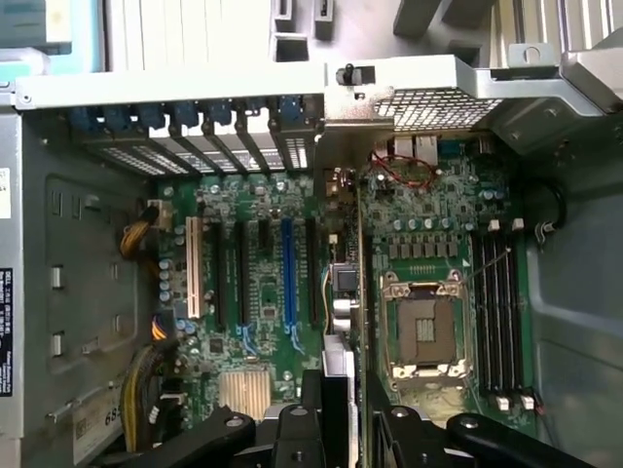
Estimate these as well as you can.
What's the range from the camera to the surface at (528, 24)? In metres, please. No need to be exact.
Roughly 0.36 metres.
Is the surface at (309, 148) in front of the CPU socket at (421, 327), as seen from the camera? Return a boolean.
True
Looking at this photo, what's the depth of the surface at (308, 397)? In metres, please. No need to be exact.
Roughly 0.11 metres.
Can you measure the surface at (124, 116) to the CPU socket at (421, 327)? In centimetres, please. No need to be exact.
Roughly 27 centimetres.
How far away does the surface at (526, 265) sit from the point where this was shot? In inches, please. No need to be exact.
Roughly 13 inches.
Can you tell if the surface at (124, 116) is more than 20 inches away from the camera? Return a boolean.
False
